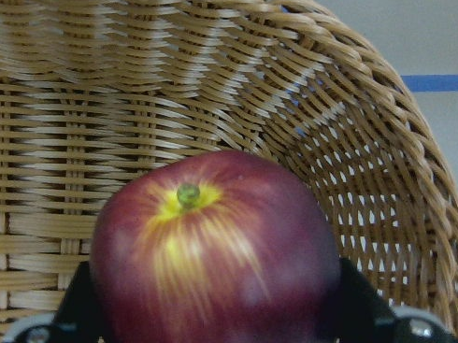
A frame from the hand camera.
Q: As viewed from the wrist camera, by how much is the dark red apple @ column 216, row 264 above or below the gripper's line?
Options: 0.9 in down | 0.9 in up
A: 0.9 in up
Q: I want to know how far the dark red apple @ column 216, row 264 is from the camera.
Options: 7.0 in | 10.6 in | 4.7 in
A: 4.7 in
